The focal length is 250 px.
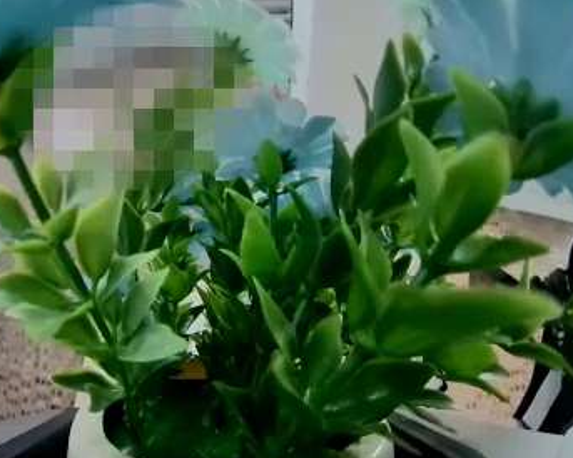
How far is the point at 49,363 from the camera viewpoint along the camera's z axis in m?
1.174

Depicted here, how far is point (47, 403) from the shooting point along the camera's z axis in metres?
1.023

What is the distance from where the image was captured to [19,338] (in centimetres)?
121.1

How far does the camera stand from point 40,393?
104.6cm

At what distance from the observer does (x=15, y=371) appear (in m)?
1.071
